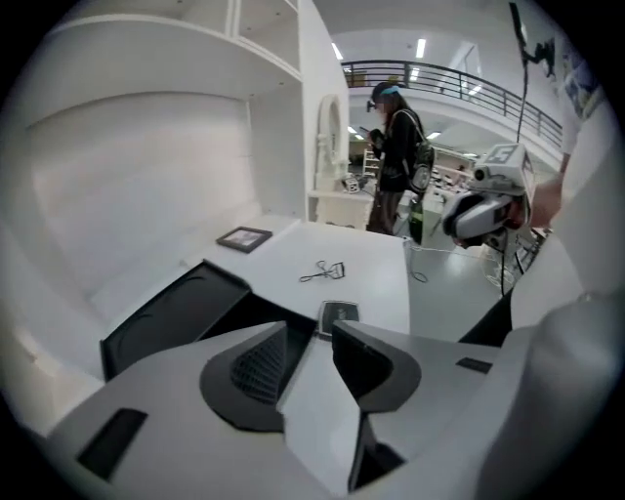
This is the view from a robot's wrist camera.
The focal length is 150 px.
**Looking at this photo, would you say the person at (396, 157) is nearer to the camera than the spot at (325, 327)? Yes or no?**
no

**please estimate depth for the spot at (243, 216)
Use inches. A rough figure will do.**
About 22 in from the camera.

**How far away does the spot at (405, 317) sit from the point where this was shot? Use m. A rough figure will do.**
Depth: 0.22 m.

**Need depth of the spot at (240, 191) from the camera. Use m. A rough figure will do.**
The camera is 0.53 m from the spot at (240, 191).

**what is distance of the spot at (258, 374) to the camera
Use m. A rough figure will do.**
It's 0.07 m away.

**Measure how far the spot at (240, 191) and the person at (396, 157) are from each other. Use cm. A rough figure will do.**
99 cm or so.

